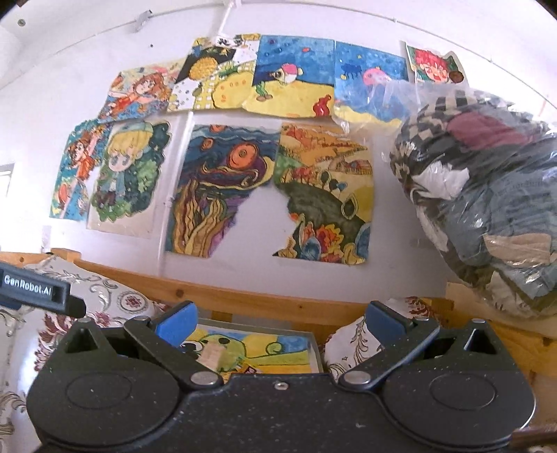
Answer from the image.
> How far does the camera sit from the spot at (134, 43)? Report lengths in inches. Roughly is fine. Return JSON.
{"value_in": 29}
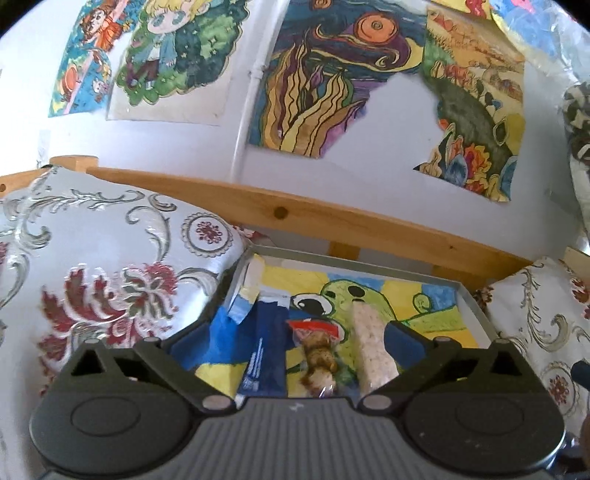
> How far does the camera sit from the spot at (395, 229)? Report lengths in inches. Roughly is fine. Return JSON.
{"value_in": 16}
